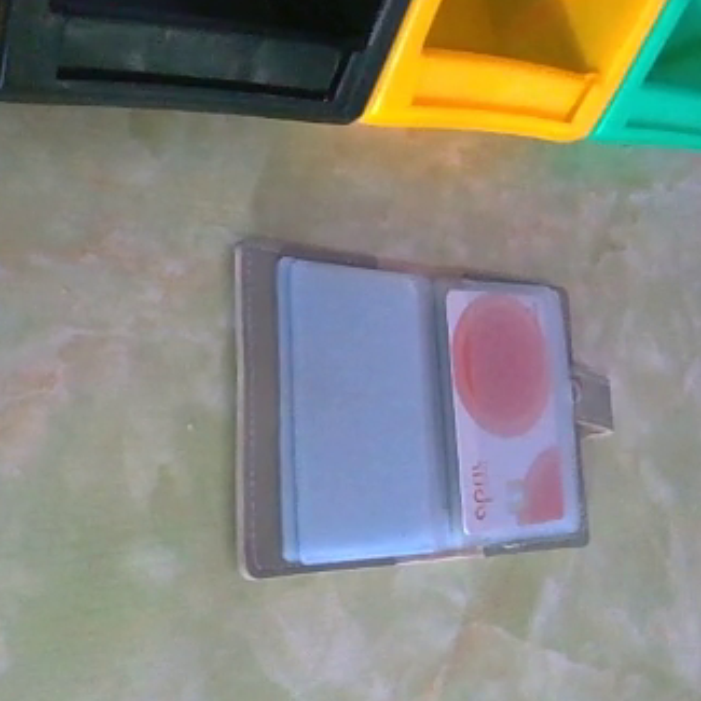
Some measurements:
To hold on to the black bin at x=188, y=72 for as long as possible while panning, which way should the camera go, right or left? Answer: left
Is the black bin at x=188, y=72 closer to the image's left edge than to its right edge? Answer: yes
